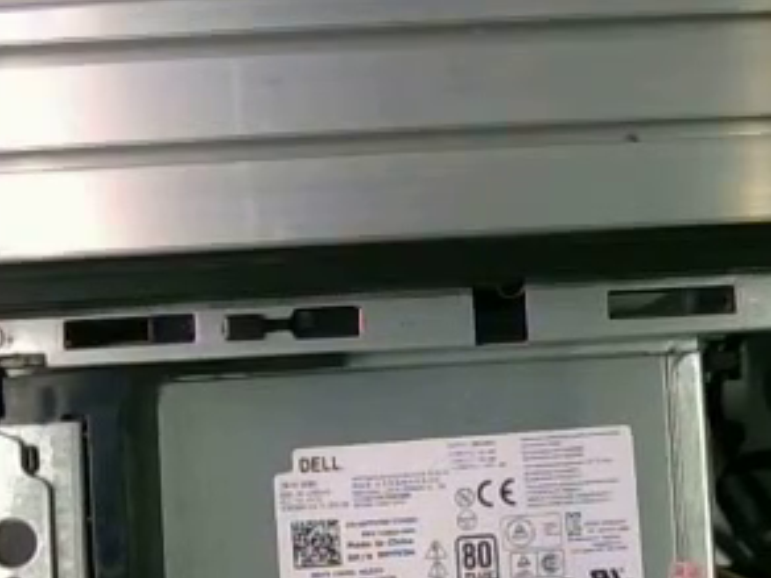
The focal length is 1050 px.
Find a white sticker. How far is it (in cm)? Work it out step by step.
Position in the image: (442, 537)
Endpoints: (278, 550), (636, 525)
Size in pixels = √((636 − 278)² + (550 − 525)²) = 359 px
Real size ≈ 7.6 cm
Depth = focal length × real size / size in pixels = 1050 × 7.6 / 359 = 22.2 cm
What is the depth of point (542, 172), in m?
0.387
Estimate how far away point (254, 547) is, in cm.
22.1
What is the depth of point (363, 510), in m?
0.222
